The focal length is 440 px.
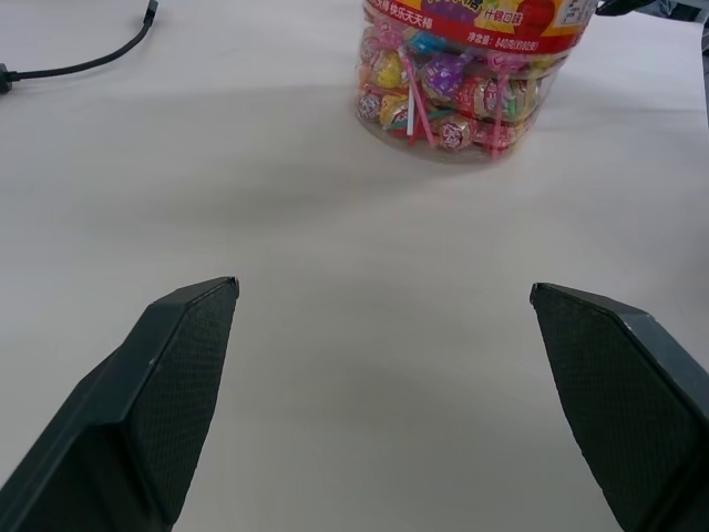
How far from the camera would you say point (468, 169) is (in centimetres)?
31.7

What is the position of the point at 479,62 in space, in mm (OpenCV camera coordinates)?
(72, -116, 246)

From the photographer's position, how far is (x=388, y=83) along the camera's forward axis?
0.283 m

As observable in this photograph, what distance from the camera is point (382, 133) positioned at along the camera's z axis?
0.312 meters

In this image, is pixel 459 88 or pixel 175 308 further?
pixel 459 88

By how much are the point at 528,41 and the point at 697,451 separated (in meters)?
0.239

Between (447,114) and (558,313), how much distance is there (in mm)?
212

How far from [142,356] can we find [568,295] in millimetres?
78

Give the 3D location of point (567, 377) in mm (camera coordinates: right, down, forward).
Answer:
(43, 22, 86)

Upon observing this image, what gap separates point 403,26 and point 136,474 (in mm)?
262

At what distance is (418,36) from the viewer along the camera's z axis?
0.823 feet

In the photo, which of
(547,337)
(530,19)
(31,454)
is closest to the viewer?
(31,454)

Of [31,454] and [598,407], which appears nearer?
[31,454]

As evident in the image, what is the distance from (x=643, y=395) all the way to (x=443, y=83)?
236 mm

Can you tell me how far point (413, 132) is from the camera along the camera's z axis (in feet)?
0.958

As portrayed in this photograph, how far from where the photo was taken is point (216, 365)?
0.291ft

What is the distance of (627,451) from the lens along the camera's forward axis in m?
0.067

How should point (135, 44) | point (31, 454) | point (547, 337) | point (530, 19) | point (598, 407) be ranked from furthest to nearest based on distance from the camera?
point (135, 44), point (530, 19), point (547, 337), point (598, 407), point (31, 454)

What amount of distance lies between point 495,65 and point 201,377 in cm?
24.1

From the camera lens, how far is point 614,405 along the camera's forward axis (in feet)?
0.231

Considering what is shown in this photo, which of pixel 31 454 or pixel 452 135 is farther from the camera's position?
pixel 452 135

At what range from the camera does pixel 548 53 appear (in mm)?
247

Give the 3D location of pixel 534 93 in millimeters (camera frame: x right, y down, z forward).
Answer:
(114, -109, 273)
